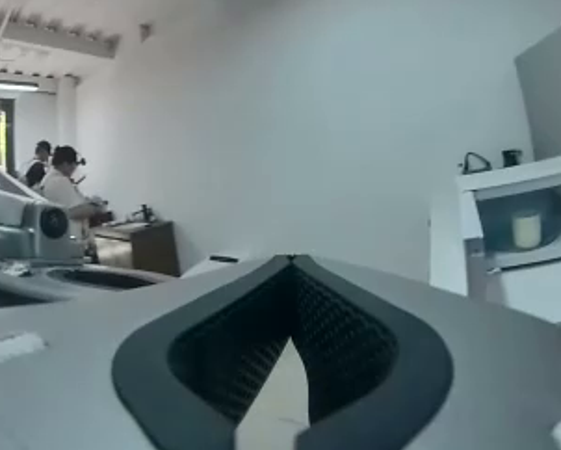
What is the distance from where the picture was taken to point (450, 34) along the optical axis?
120.4 cm

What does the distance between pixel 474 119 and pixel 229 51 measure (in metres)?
1.879

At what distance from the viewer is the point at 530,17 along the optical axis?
0.943m

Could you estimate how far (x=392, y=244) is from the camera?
1780mm

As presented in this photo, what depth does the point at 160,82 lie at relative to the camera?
242.9cm

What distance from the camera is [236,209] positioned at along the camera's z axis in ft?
7.598

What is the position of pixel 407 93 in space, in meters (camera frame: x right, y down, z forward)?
(0.769, -0.741, 1.448)

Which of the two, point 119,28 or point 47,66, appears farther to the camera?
point 47,66

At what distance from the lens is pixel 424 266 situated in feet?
5.654

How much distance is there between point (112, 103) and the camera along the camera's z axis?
2922 millimetres

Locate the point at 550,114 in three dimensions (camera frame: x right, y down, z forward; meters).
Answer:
(1.211, -0.385, 0.881)

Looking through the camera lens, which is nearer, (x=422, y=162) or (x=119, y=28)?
(x=422, y=162)

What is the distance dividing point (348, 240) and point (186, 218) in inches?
59.62

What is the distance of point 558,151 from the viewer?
0.910 meters

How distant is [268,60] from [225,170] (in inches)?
37.27

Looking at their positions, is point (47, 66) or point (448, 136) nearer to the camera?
point (448, 136)

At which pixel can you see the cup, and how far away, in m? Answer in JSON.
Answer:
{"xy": [524, 235], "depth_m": 0.678}

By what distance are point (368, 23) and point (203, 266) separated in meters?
2.090
